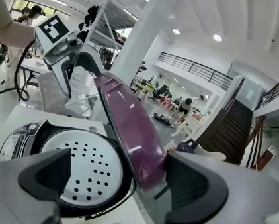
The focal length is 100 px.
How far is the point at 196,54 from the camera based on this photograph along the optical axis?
5641mm

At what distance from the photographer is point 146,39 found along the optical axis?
1025mm

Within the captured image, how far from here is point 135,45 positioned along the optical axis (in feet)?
3.279

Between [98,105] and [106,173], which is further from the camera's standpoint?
[98,105]

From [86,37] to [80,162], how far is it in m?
1.243

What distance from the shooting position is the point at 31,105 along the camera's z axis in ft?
3.502

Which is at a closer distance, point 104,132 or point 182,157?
point 182,157

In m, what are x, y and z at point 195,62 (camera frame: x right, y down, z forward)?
(3.670, -2.995, 5.719)

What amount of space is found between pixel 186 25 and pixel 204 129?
620.6 cm

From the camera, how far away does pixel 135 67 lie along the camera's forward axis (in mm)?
1179

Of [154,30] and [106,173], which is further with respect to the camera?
[154,30]

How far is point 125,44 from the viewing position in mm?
1070

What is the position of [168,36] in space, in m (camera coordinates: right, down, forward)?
(2.345, -5.355, 6.199)

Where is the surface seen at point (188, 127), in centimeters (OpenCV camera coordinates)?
(139.0, 44.9, 281.9)

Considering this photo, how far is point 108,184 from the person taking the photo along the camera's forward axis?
0.837ft

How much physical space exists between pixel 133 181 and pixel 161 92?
593.6 cm

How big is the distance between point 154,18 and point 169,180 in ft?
4.657

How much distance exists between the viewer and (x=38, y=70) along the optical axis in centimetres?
91.3

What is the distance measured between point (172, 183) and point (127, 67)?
1213 mm

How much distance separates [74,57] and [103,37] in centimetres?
118.0

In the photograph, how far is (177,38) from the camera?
6.358 m

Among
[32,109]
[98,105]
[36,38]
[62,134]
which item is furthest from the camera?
[98,105]

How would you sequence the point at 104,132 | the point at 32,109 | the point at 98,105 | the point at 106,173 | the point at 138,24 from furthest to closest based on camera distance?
1. the point at 98,105
2. the point at 138,24
3. the point at 104,132
4. the point at 32,109
5. the point at 106,173
